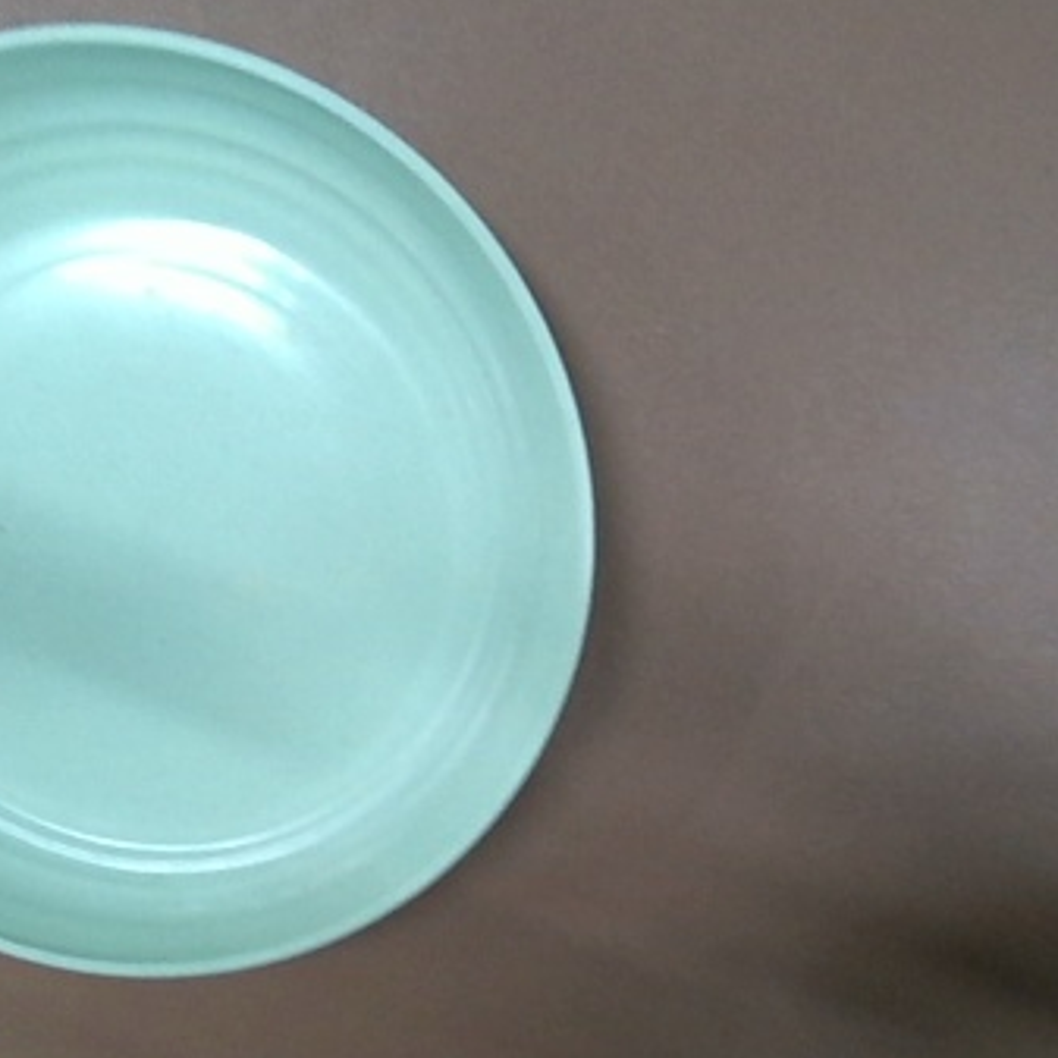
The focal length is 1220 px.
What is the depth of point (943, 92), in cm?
25.5
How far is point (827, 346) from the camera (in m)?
0.269
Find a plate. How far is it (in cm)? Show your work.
Position in the image: (124, 497)
Endpoints: (119, 29), (119, 971)
Apparent size = 971 - 29 = 942 px
Real size ~ 19.7 cm
Depth = focal length * real size / apparent size = 1220 * 19.7 / 942 = 25.5 cm
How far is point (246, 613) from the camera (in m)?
0.281
